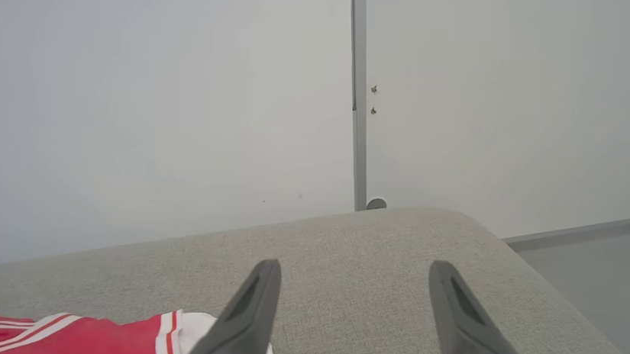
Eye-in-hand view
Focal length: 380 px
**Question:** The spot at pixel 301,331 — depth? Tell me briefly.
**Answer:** I'd estimate 314 millimetres.

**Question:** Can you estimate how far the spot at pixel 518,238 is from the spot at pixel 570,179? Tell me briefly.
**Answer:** Looks like 177 millimetres.

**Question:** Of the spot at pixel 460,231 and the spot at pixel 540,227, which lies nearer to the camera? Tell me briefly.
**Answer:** It looks like the spot at pixel 460,231 is nearer.

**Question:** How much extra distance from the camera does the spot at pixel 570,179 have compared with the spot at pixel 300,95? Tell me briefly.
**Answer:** Roughly 221 millimetres farther from the camera.

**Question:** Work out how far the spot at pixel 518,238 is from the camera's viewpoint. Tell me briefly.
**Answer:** It's about 874 millimetres away.

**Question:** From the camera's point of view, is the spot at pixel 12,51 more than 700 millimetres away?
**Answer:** no

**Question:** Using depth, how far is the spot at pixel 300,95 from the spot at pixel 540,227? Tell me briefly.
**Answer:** It's about 677 millimetres.

